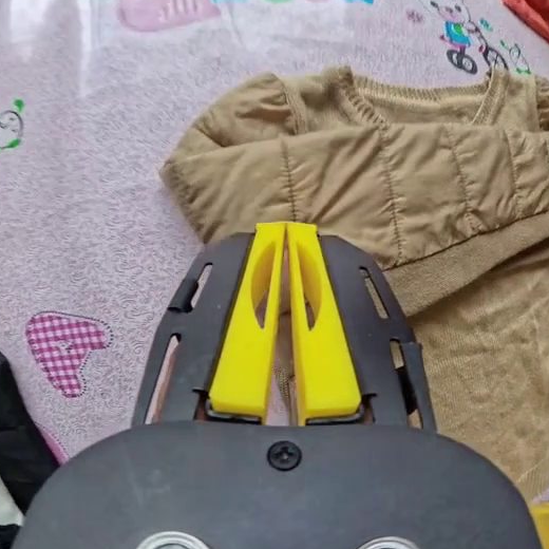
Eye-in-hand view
- distance camera the spot at 411,71
- 10.4in
- the depth at the spot at 374,235?
- 8.5in
- Distance of the spot at 181,203 relative to the spot at 363,233?
- 5.5in
- Kindly provide the distance between the spot at 489,82 and the spot at 264,211.
- 13.7in
- When you look at this picture and think about how far things are from the camera, which would you say is nearer, the spot at 489,82 or the spot at 181,203?
- the spot at 181,203
- Give me the direct distance from the spot at 374,235 to the spot at 411,71.
- 8.6in
- Does the gap between the lens and the spot at 264,211 exceed 6in?
- yes
- Looking at this photo, what's the depth of the spot at 138,269?
- 9.5in
